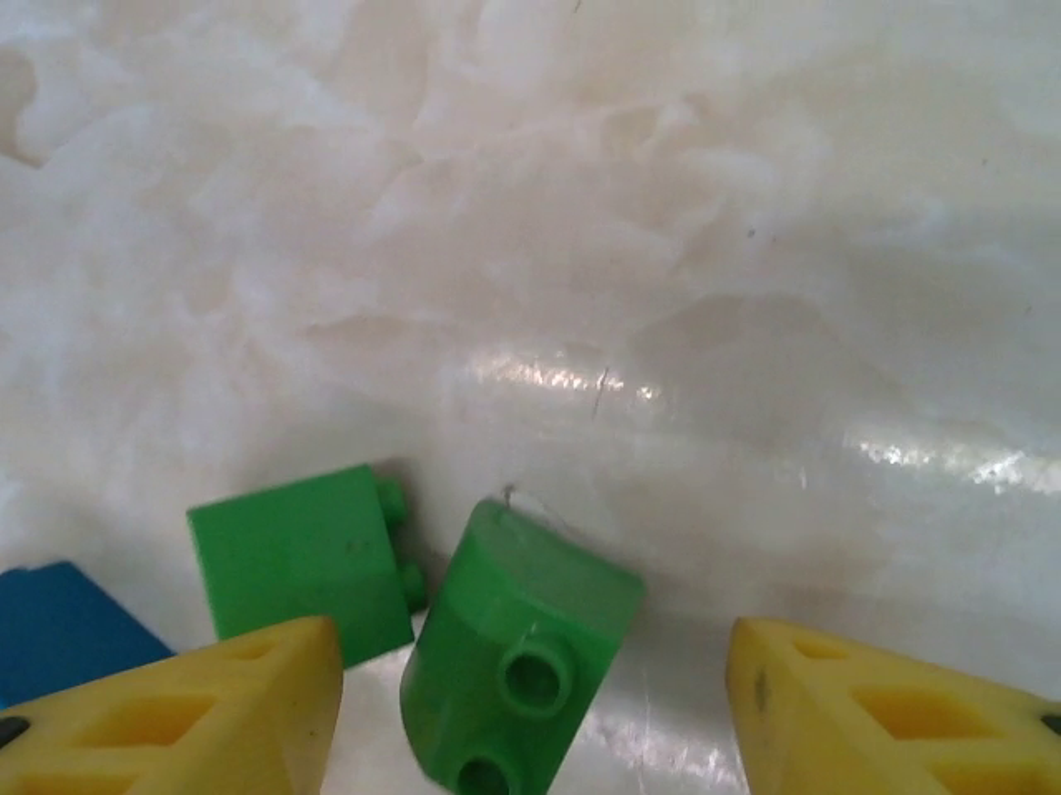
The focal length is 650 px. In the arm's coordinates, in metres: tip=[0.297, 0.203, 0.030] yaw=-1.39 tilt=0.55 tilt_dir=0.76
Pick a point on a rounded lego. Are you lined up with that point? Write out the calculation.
Rounded lego: at (514, 646)
Spot straight below the gripper: (535, 650)
Error right in the picture ≈ 0.001 m
Error up in the picture ≈ 0.004 m
Picture right, in the arm's axes = (cos(yaw), sin(yaw)) = (cos(-1.39), sin(-1.39)) = (0.180, -0.984)
Picture up, in the arm's axes = (-sin(yaw), cos(yaw)) = (0.984, 0.180)
Move = error right * picture right + error up * picture up = 0.001 * (0.180, -0.984) + 0.004 * (0.984, 0.180) = (0.004, 0.000) m
Target = tip + move = (0.297, 0.203) + (0.004, 0.000) = (0.301, 0.203) m
Length of the move = sqrt(0.004^2 + 0.000^2) = 0.004 m
Lined up (within 0.02 m)? 0.004 < 0.02, so yes
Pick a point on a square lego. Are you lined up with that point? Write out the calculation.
Square lego: at (305, 563)
Spot straight below the gripper: (535, 650)
Error right in the picture ≈ -0.038 m
Error up in the picture ≈ 0.010 m
Picture right, in the arm's axes = (cos(yaw), sin(yaw)) = (cos(-1.39), sin(-1.39)) = (0.180, -0.984)
Picture up, in the arm's axes = (-sin(yaw), cos(yaw)) = (0.984, 0.180)
Move = error right * picture right + error up * picture up = -0.038 * (0.180, -0.984) + 0.010 * (0.984, 0.180) = (0.003, 0.039) m
Target = tip + move = (0.297, 0.203) + (0.003, 0.039) = (0.300, 0.242) m
Length of the move = sqrt(0.003^2 + 0.039^2) = 0.039 m
Lined up (within 0.02 m)? 0.039 >= 0.02, so no
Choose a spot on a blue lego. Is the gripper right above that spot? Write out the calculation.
Blue lego: at (58, 628)
Spot straight below the gripper: (535, 650)
Error right in the picture ≈ -0.098 m
Error up in the picture ≈ -0.008 m, ignoring height (the point only appears above the landing spot because of the viewpoint)
Picture right, in the arm's axes = (cos(yaw), sin(yaw)) = (cos(-1.39), sin(-1.39)) = (0.180, -0.984)
Picture up, in the arm's axes = (-sin(yaw), cos(yaw)) = (0.984, 0.180)
Move = error right * picture right + error up * picture up = -0.098 * (0.180, -0.984) + (-0.008) * (0.984, 0.180) = (-0.026, 0.095) m
Target = tip + move = (0.297, 0.203) + (-0.026, 0.095) = (0.271, 0.298) m
Length of the move = sqrt((-0.026)^2 + 0.095^2) = 0.098 m
Lined up (within 0.02 m)? 0.098 >= 0.02, so no
